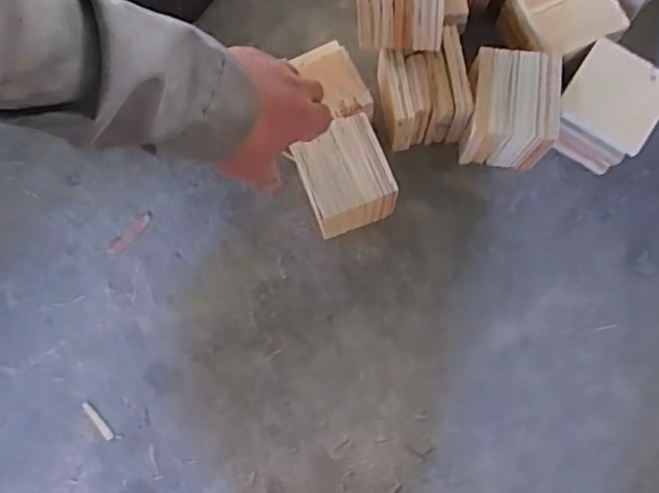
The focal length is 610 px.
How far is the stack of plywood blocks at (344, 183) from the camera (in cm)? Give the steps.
Edges: (334, 119), (376, 221)
Actual size ≈ 11.4 cm
Size in the image = √((376 − 334)² + (221 − 119)²) = 110 px
Depth = focal length × actual size / size in the image = 610 × 11.4 / 110 = 63.2 cm
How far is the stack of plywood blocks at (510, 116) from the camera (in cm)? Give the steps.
Edges: (510, 49), (510, 168)
Actual size ≈ 12.8 cm
Size in the image = 168 − 49 = 119 px
Depth = focal length × actual size / size in the image = 610 × 12.8 / 119 = 65.6 cm
